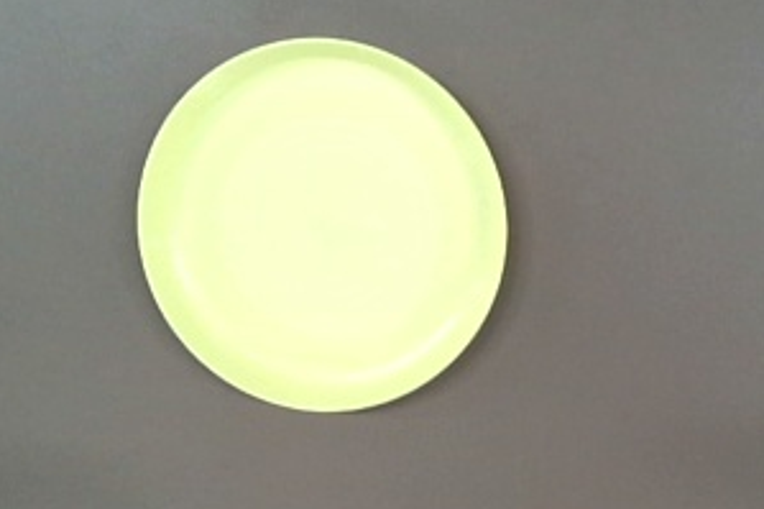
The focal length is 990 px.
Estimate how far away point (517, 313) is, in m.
0.52
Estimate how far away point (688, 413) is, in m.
0.53
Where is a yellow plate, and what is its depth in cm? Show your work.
Position in the image: (320, 223)
Opposite edges: (190, 91), (455, 357)
Apparent size = √((455 − 190)² + (357 − 91)²) = 375 px
Physical size ≈ 18.7 cm
Distance from the camera = focal length × physical size / apparent size = 990 × 18.7 / 375 = 49.4 cm
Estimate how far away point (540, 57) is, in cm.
49.3
